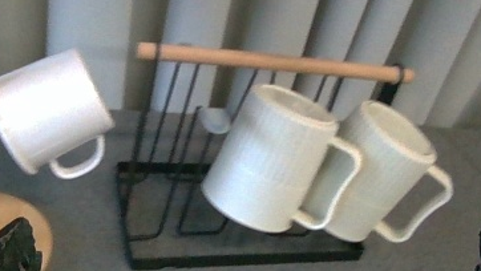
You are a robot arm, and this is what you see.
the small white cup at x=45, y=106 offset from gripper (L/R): left: 4.3 inches
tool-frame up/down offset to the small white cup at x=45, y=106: down: 3.8 inches
